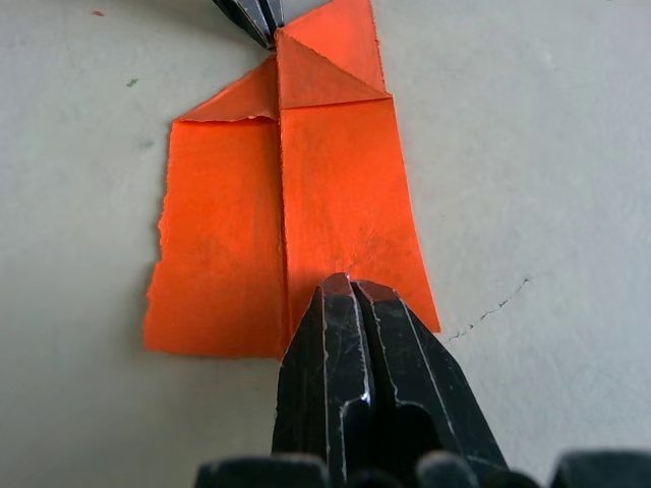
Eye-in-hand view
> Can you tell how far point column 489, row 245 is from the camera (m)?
0.120 meters
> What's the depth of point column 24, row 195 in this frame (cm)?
11.7 centimeters
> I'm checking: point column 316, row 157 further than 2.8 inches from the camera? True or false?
True
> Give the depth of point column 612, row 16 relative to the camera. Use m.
0.168 meters
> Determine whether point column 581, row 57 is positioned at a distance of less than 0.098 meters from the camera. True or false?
False
